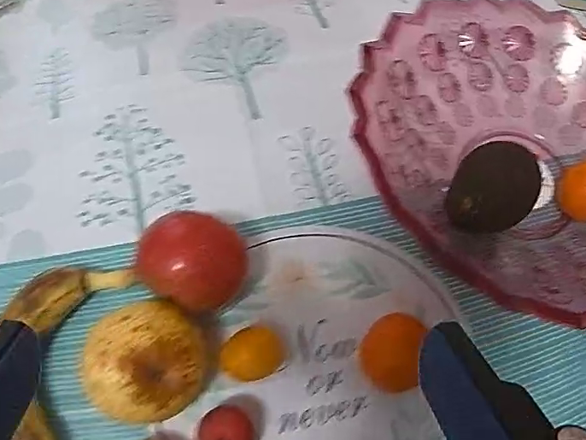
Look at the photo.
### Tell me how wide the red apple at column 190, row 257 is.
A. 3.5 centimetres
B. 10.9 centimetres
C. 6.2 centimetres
C.

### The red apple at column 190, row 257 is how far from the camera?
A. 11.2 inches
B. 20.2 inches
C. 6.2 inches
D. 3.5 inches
A.

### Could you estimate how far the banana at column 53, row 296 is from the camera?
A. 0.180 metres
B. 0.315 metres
B.

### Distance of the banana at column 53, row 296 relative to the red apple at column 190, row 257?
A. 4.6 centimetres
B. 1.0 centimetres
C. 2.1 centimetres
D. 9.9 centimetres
D.

